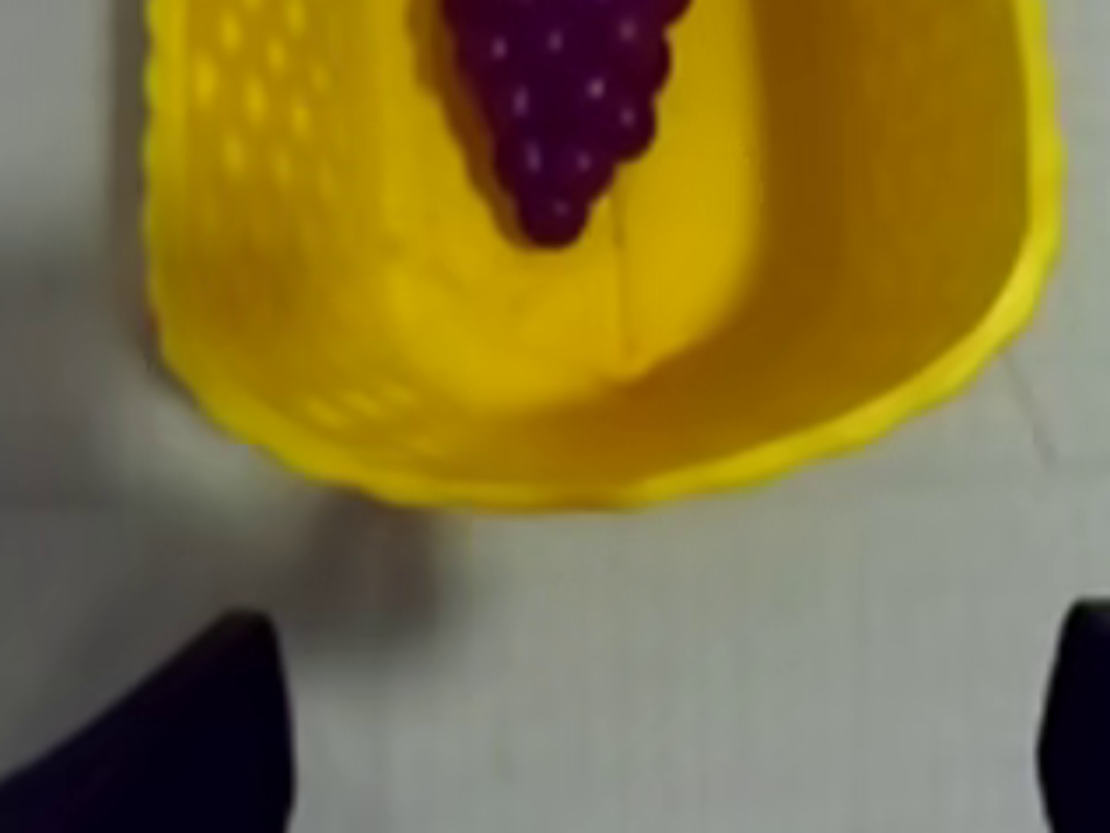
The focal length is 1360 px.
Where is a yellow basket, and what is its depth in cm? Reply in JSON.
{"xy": [793, 288], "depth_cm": 36.8}
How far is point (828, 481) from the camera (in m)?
0.369
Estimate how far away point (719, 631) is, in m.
0.366
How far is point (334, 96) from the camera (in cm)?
35.0
